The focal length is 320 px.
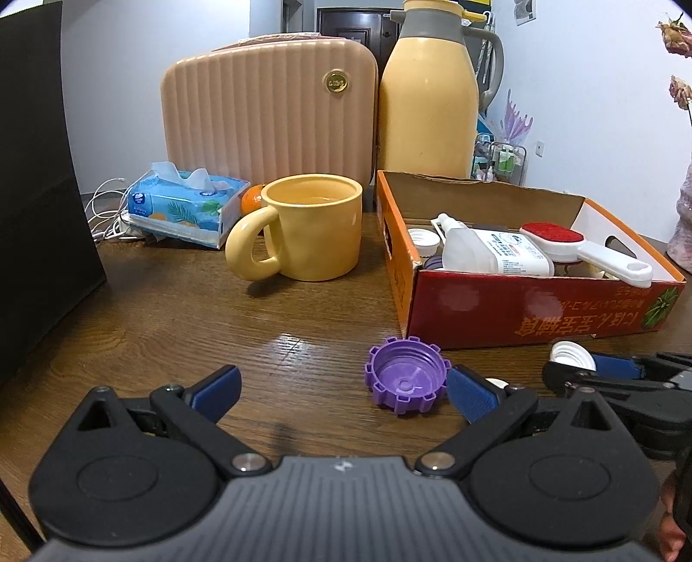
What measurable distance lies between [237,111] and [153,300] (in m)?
0.264

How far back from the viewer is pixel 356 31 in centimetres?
337.3

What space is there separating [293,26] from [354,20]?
95.9cm

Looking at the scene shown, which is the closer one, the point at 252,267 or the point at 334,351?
the point at 334,351

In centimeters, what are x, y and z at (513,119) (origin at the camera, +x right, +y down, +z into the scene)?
(119.0, -119.0, 182.4)

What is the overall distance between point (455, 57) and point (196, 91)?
0.347 m

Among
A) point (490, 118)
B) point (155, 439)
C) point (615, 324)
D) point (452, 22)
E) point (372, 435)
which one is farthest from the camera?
point (490, 118)

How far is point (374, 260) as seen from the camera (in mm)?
339

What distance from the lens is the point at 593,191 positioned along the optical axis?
1.018 m

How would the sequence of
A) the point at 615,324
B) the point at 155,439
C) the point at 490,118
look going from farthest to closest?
the point at 490,118 → the point at 615,324 → the point at 155,439

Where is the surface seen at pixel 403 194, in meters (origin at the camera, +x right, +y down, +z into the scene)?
(0.074, -0.118, 0.391)

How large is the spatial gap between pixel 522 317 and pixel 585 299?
60mm

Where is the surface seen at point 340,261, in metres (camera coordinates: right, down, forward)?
(-0.004, -0.025, 0.303)

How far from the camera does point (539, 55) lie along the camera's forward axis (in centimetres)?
128.6

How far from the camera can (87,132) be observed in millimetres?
2382

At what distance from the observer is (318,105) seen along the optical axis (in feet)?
1.170

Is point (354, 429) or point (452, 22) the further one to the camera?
point (452, 22)

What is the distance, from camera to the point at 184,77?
33.2 cm

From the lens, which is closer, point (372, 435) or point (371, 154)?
point (372, 435)

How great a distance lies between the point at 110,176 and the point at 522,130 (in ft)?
12.643

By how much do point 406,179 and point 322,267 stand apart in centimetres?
17.2

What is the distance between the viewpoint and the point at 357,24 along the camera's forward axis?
10.855ft

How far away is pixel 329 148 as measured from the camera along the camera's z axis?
1.280 feet
